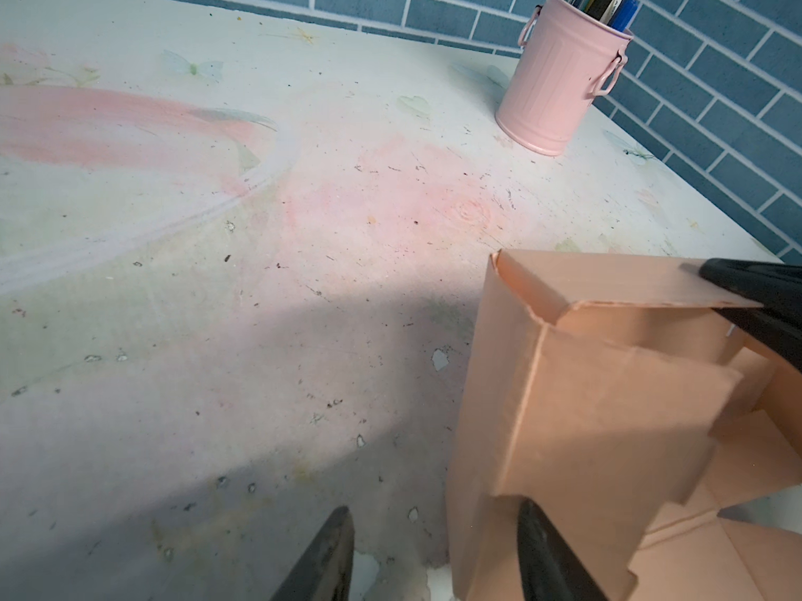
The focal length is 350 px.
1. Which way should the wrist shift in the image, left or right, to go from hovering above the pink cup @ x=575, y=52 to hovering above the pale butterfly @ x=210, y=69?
Left
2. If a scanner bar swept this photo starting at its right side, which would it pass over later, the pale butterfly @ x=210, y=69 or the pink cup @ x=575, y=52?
The pale butterfly
